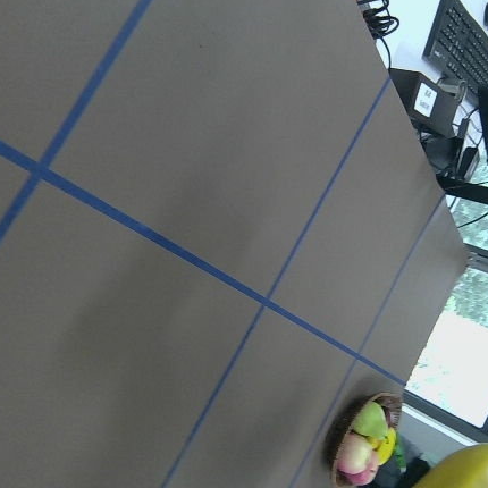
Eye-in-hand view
> Tell me how wide the green fruit at (369, 423) is. Use a full sentence.
The green fruit at (369, 423) measures 2.8 inches across.
> distance camera the green fruit at (369, 423)
Use a full sentence.
The z-distance from the camera to the green fruit at (369, 423) is 43.7 inches.
> How far away does the wicker basket sit from the point where this was shot? Use a full sentence.
In this image, the depth of the wicker basket is roughly 48.9 inches.
